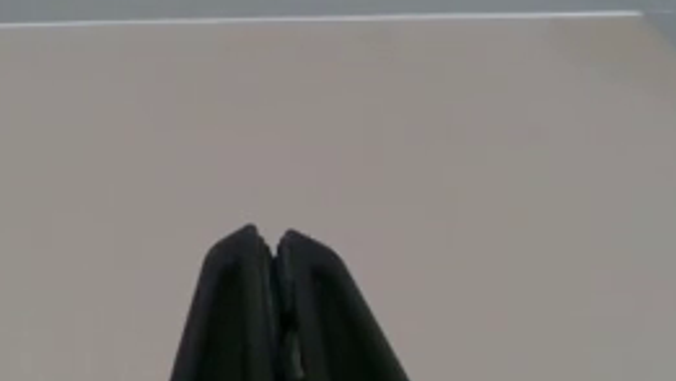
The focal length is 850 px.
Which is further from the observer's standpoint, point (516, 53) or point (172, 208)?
point (516, 53)

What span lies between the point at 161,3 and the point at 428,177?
11.32 inches

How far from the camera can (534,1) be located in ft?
2.30

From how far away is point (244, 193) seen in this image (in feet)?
1.57

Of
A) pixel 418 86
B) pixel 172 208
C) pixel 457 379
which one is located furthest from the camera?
pixel 418 86

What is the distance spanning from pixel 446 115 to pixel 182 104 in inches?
6.64

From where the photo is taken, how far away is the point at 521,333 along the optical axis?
1.335ft

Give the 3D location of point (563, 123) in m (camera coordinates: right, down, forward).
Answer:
(0.136, -0.040, 0.558)

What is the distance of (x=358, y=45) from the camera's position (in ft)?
2.07

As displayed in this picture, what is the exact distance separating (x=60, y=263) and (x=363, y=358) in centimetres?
36.2

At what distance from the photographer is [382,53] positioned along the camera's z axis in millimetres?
624

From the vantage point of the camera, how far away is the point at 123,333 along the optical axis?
38.5cm

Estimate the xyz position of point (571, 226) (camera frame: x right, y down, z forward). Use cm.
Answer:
(12.2, 2.0, 47.6)

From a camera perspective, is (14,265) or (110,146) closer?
(14,265)

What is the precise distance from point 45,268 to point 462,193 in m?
0.23

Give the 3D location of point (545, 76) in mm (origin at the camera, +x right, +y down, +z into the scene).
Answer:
(135, -75, 606)

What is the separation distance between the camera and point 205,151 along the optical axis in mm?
512

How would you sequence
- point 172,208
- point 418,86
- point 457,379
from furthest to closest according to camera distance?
point 418,86
point 172,208
point 457,379

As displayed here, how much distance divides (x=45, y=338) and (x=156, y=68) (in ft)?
0.85

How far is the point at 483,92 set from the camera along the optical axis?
23.08 inches

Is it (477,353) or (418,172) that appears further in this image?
(418,172)

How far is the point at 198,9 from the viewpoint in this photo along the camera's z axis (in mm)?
672

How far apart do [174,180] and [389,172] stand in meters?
0.12
